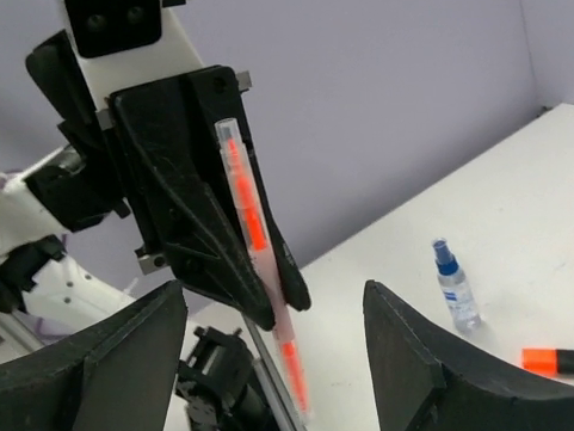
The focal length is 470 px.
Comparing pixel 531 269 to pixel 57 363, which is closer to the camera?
pixel 57 363

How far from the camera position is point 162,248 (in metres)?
0.244

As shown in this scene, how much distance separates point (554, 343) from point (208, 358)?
1.228 feet

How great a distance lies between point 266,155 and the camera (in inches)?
30.68

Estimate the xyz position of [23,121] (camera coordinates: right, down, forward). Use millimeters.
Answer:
(-360, -128, 641)

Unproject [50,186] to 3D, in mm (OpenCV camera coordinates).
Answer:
(-171, -21, 338)

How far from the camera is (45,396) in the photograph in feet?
0.215

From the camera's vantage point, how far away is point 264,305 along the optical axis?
0.188m

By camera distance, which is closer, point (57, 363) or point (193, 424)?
point (57, 363)

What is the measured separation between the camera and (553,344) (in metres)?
0.493

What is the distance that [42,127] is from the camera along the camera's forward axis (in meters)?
0.652

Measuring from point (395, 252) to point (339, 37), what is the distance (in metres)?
0.352

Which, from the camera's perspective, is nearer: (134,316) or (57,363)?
(57,363)

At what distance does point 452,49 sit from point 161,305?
835 millimetres

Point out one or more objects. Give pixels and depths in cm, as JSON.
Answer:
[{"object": "small blue-capped bottle", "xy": [454, 287], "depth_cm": 52.3}]

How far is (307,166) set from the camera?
0.810 metres

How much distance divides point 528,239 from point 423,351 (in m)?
0.624

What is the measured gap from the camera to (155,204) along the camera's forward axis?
8.98 inches
